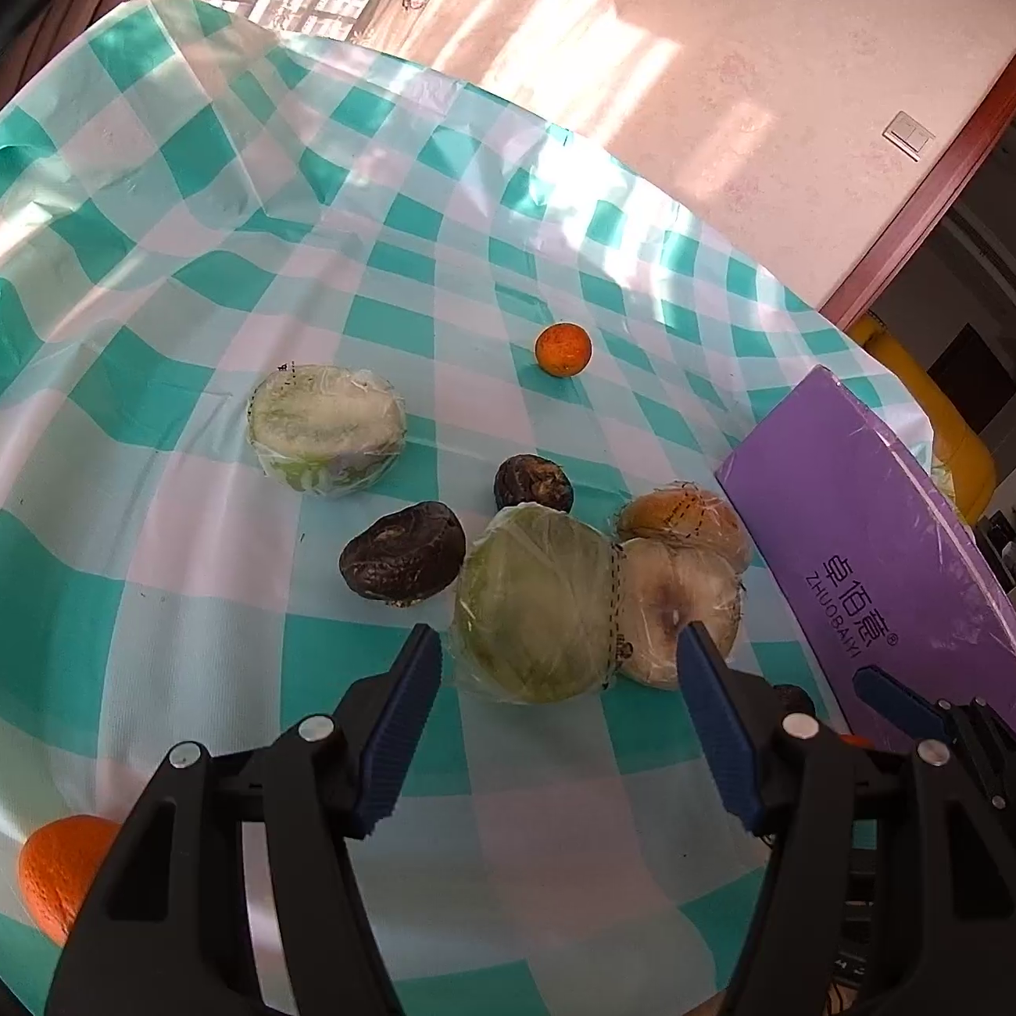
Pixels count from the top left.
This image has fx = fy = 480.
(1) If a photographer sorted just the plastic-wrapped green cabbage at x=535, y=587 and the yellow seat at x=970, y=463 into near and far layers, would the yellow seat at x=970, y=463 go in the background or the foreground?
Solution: The background.
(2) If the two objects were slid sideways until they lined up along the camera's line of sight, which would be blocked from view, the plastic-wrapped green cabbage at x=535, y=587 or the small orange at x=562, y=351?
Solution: The small orange.
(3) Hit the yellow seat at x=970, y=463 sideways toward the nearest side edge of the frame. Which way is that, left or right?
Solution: Right.
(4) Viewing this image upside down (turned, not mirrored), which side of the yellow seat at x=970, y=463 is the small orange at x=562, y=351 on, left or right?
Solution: Right.
